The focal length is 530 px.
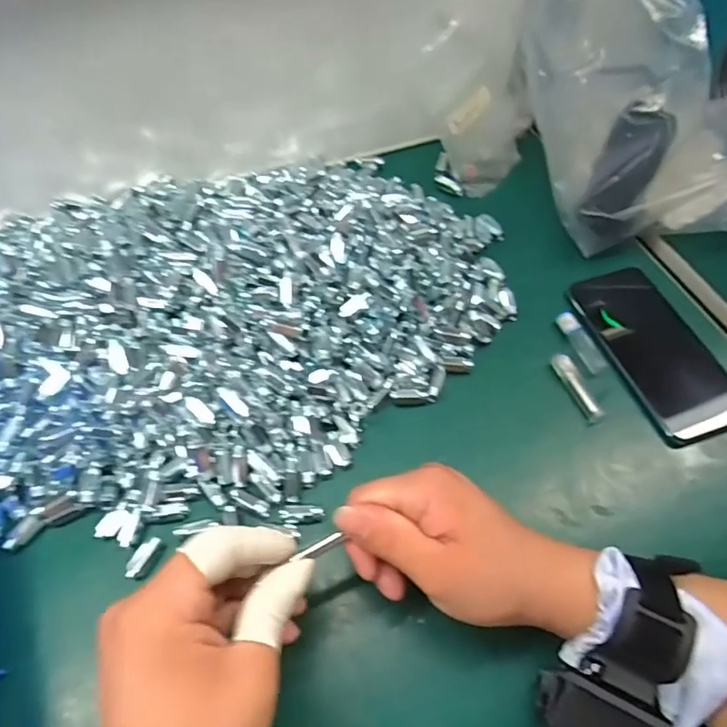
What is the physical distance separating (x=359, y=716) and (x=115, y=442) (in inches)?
9.24

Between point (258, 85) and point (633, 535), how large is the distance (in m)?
0.50

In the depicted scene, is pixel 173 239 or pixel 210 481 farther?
pixel 173 239

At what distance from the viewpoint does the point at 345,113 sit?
0.53 m

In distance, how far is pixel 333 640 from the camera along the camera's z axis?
1.055 feet

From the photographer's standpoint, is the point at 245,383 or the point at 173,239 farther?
the point at 173,239

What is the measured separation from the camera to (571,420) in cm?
39.5

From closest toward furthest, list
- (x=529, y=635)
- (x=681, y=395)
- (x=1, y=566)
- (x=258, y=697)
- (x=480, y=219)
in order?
(x=258, y=697)
(x=529, y=635)
(x=1, y=566)
(x=681, y=395)
(x=480, y=219)

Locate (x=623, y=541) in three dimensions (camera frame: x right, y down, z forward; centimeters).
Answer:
(16.8, 11.5, 34.3)

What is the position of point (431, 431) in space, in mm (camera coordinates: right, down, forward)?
(50, 50, 395)

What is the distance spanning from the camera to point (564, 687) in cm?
26.3

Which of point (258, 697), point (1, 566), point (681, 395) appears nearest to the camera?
point (258, 697)

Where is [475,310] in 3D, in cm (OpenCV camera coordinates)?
(9.1, -4.3, 43.0)

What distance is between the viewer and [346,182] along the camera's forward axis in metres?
0.52

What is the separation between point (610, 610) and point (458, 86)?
42.5 centimetres

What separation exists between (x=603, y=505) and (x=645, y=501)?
0.100 ft

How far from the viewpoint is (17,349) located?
397 mm

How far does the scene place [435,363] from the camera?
1.341 ft

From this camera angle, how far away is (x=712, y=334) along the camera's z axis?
1.401 feet

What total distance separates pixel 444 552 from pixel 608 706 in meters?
0.11

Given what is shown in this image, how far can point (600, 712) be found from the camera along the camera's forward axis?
26.3 centimetres

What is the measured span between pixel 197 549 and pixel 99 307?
0.24m
